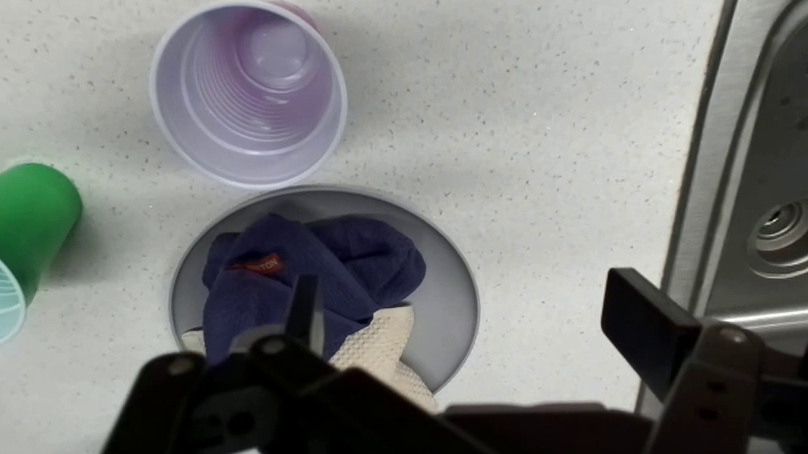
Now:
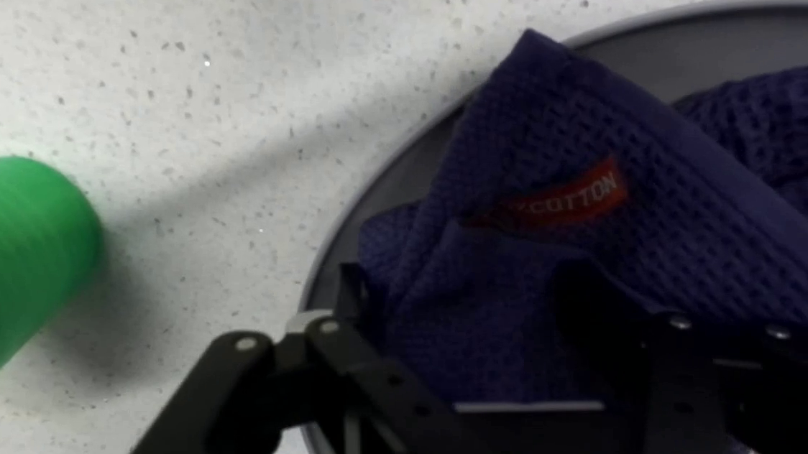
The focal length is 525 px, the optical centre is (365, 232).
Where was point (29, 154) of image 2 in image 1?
[51, 165]
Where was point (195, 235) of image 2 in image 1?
[132, 218]
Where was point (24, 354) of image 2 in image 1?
hidden
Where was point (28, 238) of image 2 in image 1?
[60, 214]
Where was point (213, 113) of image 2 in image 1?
[155, 171]
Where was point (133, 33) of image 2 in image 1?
[125, 132]
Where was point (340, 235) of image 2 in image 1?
[205, 234]
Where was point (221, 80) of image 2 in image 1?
[163, 159]
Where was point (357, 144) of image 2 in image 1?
[219, 197]
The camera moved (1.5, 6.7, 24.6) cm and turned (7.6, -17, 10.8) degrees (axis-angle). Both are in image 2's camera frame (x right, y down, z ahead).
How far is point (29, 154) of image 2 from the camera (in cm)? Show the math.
Match in image 1: (51, 165)
Lens distortion: small
With the camera's turn undone = (51, 165) rotated by (-7.6, 17, -10.8) degrees = (235, 278)
Shift in x = 235 - 29 = 206 px
Pixels from centre = 235 - 365 = -130 px
Depth = (focal length × move right - pixels from centre × move ahead) / shift = (525 × 1.5 - (-130) × 24.6) / 206 = (787.5 - (-3198)) / 206 = 3985.5 / 206 = 19.3 cm
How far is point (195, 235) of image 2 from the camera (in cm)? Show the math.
Match in image 1: (132, 218)
Lens distortion: small
With the camera's turn undone = (132, 218) rotated by (-7.6, 17, -10.8) degrees = (307, 313)
Shift in x = 307 - 195 = 112 px
Pixels from centre = 307 - 365 = -58 px
Depth = (focal length × move right - pixels from centre × move ahead) / shift = (525 × 1.5 - (-58) × 24.6) / 112 = (787.5 - (-1426.8)) / 112 = 2214.3 / 112 = 19.8 cm
